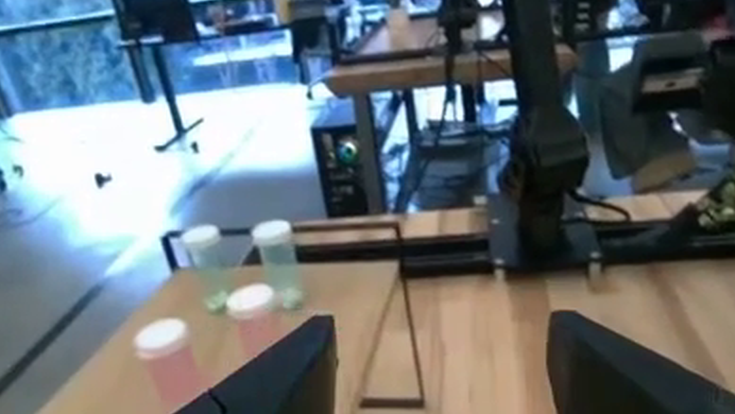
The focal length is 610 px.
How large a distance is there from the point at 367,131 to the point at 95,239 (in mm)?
1837

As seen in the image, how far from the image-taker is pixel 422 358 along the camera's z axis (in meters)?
0.60

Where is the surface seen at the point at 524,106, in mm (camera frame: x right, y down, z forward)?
(170, -108, 661)

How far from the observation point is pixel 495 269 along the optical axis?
2.366 feet

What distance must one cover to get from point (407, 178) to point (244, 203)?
99.6 centimetres

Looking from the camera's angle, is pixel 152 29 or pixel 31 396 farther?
pixel 152 29

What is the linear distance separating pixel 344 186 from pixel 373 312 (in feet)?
7.76

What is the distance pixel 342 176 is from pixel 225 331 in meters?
2.35

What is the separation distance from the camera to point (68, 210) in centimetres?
366.7

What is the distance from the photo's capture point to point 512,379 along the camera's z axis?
55.4 cm

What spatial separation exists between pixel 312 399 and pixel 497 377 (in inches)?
20.09

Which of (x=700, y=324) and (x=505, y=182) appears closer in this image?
(x=700, y=324)

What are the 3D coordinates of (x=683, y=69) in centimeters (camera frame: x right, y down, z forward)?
(17.7, -7.7, 33.9)

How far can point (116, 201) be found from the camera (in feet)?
12.21

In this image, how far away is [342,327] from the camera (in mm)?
410

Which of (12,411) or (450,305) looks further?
(12,411)

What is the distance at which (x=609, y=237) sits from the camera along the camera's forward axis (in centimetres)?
72.8

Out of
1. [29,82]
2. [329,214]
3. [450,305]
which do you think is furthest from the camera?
[29,82]

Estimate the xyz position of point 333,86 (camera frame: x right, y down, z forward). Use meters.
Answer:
(-0.106, -0.384, 1.978)

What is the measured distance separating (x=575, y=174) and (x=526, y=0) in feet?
0.64

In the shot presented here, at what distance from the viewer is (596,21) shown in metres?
2.21

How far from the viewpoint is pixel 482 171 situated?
9.914 ft

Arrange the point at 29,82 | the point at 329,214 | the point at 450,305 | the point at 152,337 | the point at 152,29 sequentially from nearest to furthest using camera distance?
the point at 152,337 → the point at 450,305 → the point at 329,214 → the point at 152,29 → the point at 29,82
